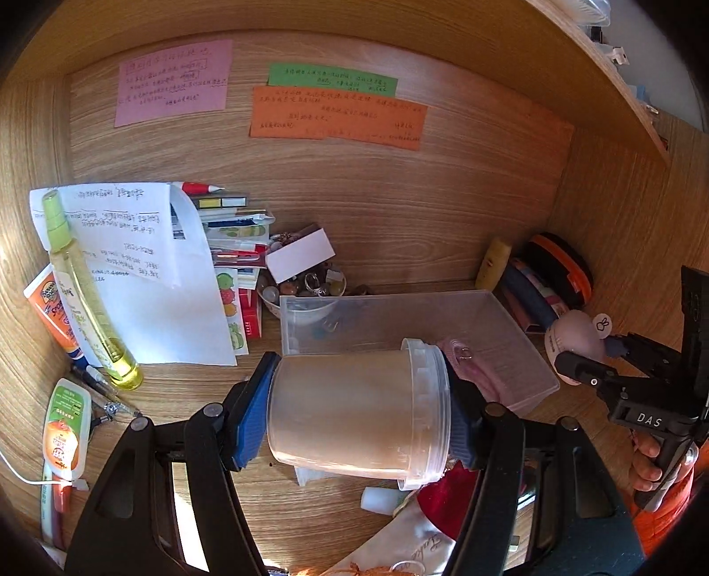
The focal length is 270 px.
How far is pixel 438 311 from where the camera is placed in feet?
1.042

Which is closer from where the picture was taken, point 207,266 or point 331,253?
point 207,266

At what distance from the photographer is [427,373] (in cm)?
8.8

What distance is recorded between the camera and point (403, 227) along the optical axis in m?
0.378

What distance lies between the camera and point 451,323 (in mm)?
339

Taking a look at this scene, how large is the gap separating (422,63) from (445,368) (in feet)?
1.101

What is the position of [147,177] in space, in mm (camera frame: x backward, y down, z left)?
(-237, -131, 250)

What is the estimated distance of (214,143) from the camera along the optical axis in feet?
0.801

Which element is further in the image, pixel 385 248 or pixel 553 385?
pixel 385 248

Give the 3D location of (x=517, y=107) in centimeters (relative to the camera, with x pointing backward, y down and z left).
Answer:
(-29.1, -27.1, -24.5)

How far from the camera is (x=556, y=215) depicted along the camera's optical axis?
40.5 centimetres

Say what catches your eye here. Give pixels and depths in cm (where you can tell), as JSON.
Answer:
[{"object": "yellow spray bottle", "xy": [84, 288]}, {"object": "clear plastic bin", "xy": [500, 336]}, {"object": "translucent plastic jar", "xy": [354, 407], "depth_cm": 8.4}]

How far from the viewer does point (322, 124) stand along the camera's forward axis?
267mm

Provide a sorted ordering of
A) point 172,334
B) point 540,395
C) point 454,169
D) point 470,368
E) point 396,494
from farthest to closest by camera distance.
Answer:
point 454,169
point 470,368
point 172,334
point 540,395
point 396,494

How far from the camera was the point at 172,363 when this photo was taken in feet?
0.818

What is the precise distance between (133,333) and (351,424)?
0.265 meters

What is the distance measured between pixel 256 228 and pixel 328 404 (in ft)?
0.637
